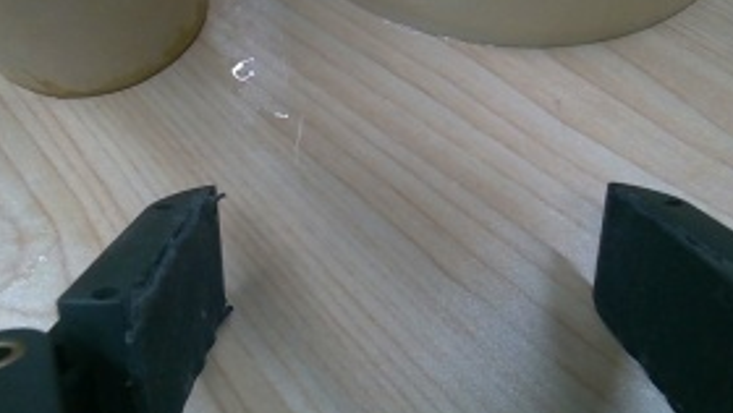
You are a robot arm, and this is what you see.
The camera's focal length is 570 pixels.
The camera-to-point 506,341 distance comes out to 10 cm.
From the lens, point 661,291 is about 8 cm away.
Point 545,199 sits 12 cm from the camera.
